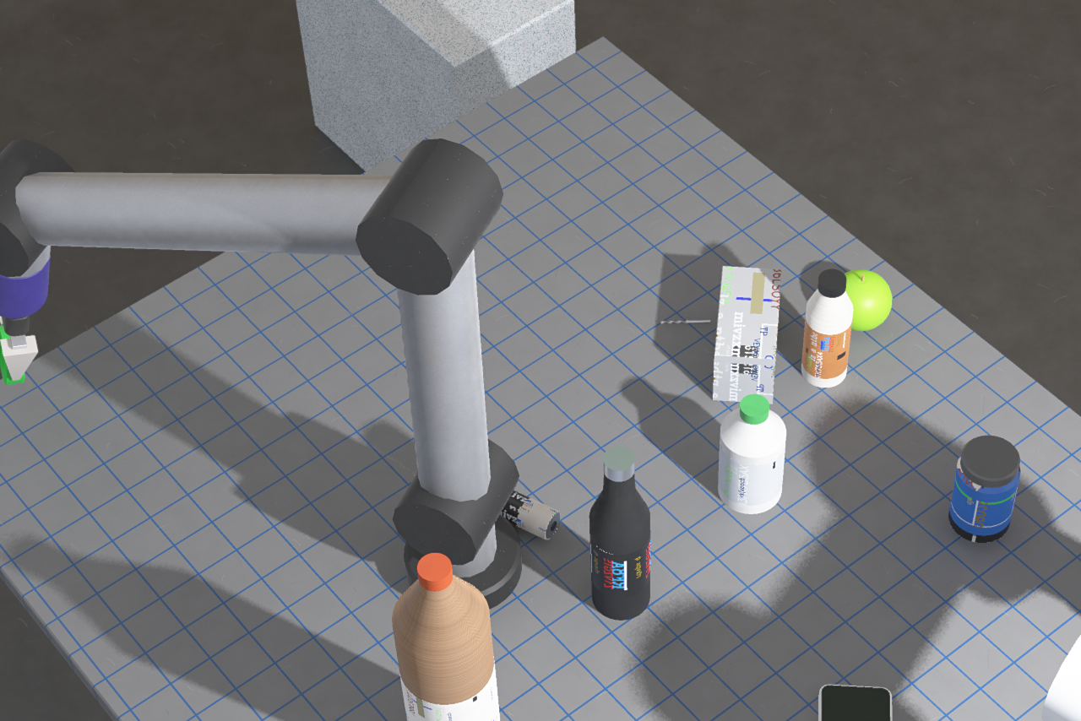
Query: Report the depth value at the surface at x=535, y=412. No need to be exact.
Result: 2.4 metres
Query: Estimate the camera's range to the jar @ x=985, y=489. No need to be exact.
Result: 2.2 metres
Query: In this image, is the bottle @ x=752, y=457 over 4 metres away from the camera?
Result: No
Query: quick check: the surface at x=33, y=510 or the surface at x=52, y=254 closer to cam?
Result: The surface at x=33, y=510
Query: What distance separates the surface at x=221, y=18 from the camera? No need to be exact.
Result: 4.1 metres
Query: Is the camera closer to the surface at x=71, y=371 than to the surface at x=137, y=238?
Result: No
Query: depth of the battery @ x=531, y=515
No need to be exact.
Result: 2.3 metres
